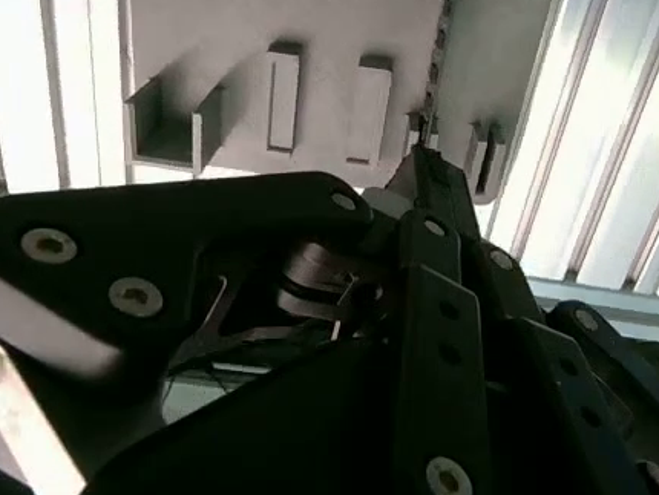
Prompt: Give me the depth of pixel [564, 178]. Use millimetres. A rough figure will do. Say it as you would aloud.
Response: Three hundred forty-four millimetres

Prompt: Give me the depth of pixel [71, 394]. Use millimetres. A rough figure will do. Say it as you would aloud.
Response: Seventy-seven millimetres

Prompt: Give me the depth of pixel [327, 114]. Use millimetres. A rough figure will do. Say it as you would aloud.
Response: Three hundred thirty-one millimetres

